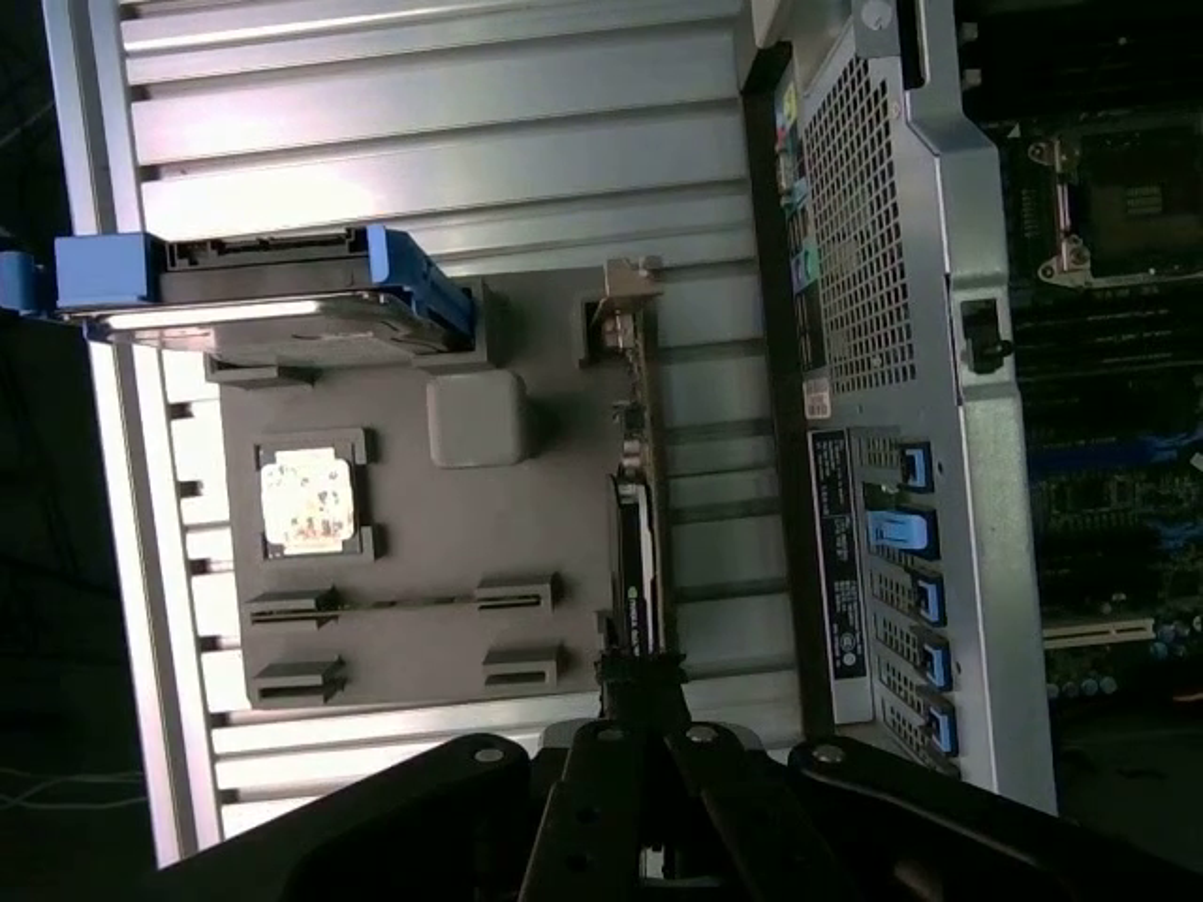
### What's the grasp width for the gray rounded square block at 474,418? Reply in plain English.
29 millimeters

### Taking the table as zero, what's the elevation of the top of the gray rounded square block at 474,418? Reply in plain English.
It reaches 146 millimeters.

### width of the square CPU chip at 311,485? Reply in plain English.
That'd be about 48 millimeters.

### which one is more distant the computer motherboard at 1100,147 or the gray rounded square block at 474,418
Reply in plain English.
That's the computer motherboard.

